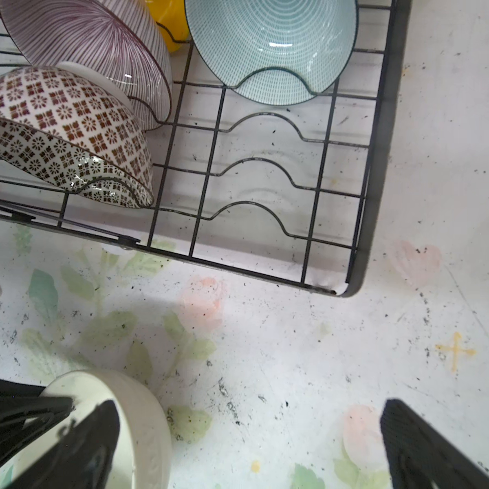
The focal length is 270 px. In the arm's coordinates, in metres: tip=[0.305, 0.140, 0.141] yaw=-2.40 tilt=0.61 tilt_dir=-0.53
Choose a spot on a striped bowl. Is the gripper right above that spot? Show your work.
Striped bowl: pixel (88, 38)
Where the gripper would land: (280, 343)
Gap right in the picture ≈ -0.148 m
Gap up in the picture ≈ 0.235 m
Picture right, in the arm's axes = (cos(yaw), sin(yaw)) = (cos(-2.40), sin(-2.40)) = (-0.737, -0.675)
Picture up, in the arm's axes = (-sin(yaw), cos(yaw)) = (0.675, -0.737)
Move = gap right × picture right + gap up × picture up = -0.148 × (-0.737, -0.675) + 0.235 × (0.675, -0.737) = (0.268, -0.073) m
Target = tip + move = (0.305, 0.140) + (0.268, -0.073) = (0.573, 0.067) m
Length of the move = √(0.268² + (-0.073)²) = 0.278 m
Lined up (within 0.02 m)? 0.278 ≥ 0.02, so no
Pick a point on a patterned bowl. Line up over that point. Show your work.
Patterned bowl: pixel (58, 135)
Where the gripper would land: (280, 343)
Gap right in the picture ≈ -0.105 m
Gap up in the picture ≈ 0.118 m
Picture right, in the arm's axes = (cos(yaw), sin(yaw)) = (cos(-2.40), sin(-2.40)) = (-0.737, -0.675)
Picture up, in the arm's axes = (-sin(yaw), cos(yaw)) = (0.675, -0.737)
Move = gap right × picture right + gap up × picture up = -0.105 × (-0.737, -0.675) + 0.118 × (0.675, -0.737) = (0.157, -0.016) m
Target = tip + move = (0.305, 0.140) + (0.157, -0.016) = (0.462, 0.124) m
Length of the move = √(0.157² + (-0.016)²) = 0.158 m
Lined up before moving (within 0.02 m)? 0.158 ≥ 0.02, so no
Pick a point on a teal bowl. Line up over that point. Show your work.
Teal bowl: pixel (270, 46)
Where the gripper would land: (280, 343)
Gap right in the picture ≈ -0.001 m
Gap up in the picture ≈ 0.225 m
Picture right, in the arm's axes = (cos(yaw), sin(yaw)) = (cos(-2.40), sin(-2.40)) = (-0.737, -0.675)
Picture up, in the arm's axes = (-sin(yaw), cos(yaw)) = (0.675, -0.737)
Move = gap right × picture right + gap up × picture up = -0.001 × (-0.737, -0.675) + 0.225 × (0.675, -0.737) = (0.153, -0.165) m
Target = tip + move = (0.305, 0.140) + (0.153, -0.165) = (0.458, -0.025) m
Length of the move = √(0.153² + (-0.165)²) = 0.225 m
Lined up before moving (within 0.02 m)? 0.225 ≥ 0.02, so no
